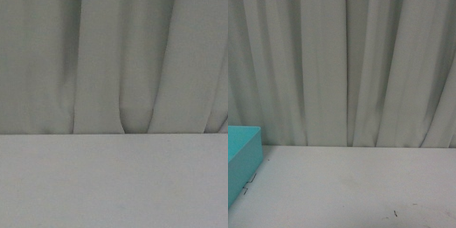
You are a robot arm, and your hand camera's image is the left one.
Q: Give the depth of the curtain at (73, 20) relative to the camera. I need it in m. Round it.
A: Roughly 0.47 meters from the viewpoint.
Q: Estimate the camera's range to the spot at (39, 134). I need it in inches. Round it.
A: Maybe 23 inches.
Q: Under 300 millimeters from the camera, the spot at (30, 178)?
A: No
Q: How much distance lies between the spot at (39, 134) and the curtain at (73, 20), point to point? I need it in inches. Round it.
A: Roughly 8 inches.
